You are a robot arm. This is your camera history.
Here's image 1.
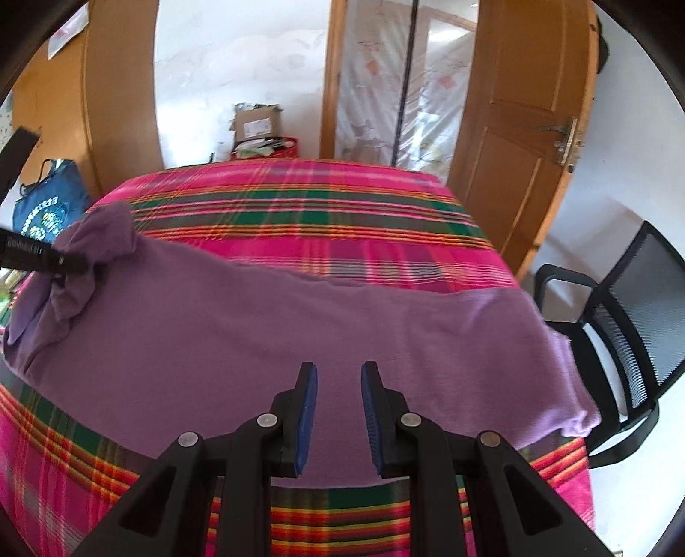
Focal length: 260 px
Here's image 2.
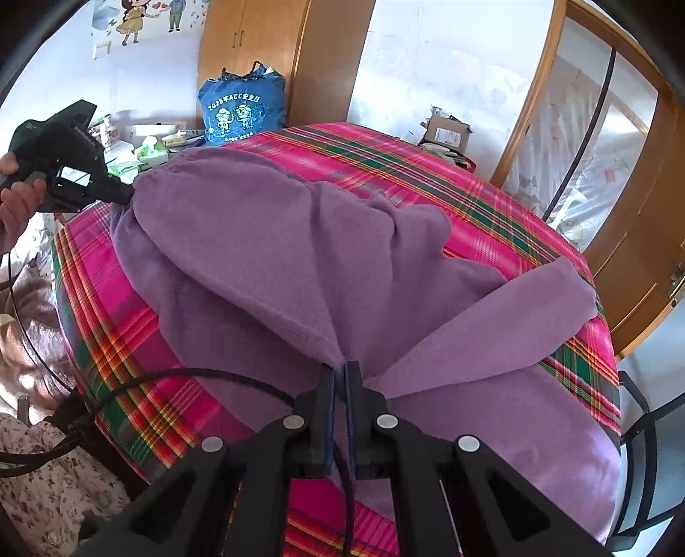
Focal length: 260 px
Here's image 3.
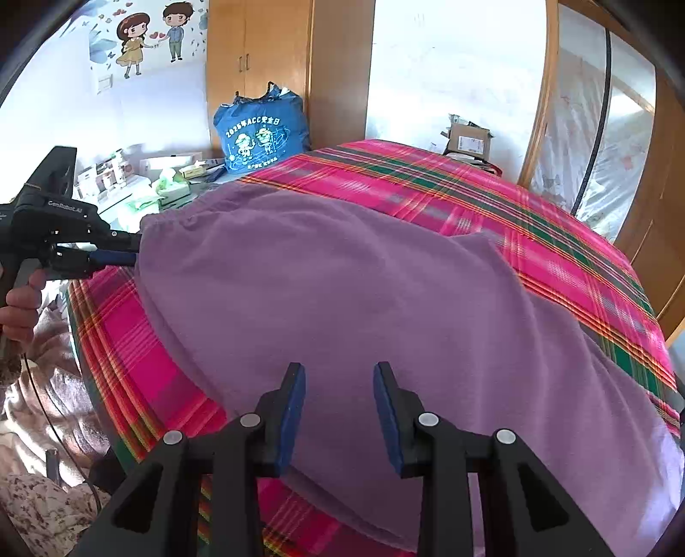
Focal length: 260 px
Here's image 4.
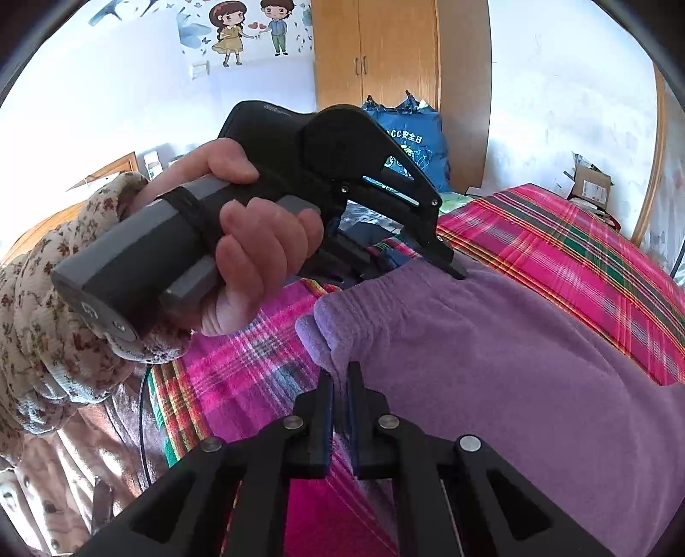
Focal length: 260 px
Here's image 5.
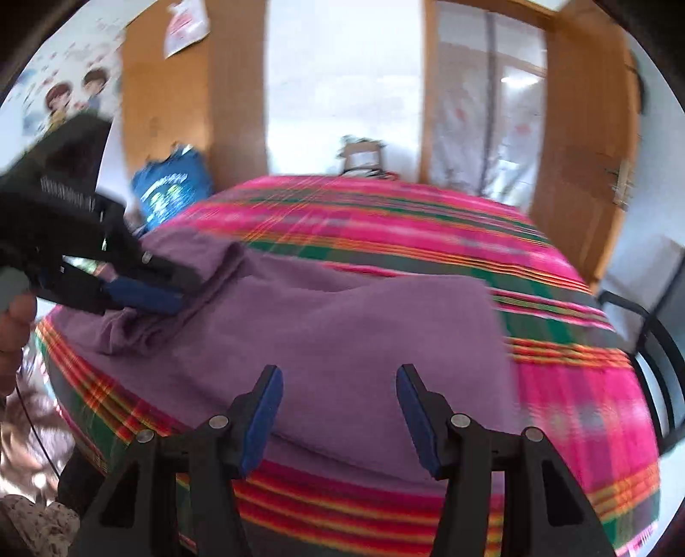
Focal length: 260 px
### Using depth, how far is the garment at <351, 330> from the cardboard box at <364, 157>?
About 52.7 inches

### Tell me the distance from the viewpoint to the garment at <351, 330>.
About 6.3 inches

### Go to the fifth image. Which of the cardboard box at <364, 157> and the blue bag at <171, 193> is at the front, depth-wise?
The blue bag

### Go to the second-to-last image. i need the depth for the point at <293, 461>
About 2.6 inches

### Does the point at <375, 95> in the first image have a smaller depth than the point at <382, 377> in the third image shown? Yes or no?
No

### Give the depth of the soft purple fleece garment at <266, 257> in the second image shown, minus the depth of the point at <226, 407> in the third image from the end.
2.6 inches

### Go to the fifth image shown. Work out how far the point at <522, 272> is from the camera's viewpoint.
About 10.9 inches

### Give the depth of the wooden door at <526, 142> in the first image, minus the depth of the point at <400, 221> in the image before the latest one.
19.8 inches

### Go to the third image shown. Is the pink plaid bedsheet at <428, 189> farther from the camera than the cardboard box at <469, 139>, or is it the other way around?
The cardboard box

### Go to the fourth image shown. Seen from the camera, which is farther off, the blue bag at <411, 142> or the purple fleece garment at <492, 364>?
The blue bag

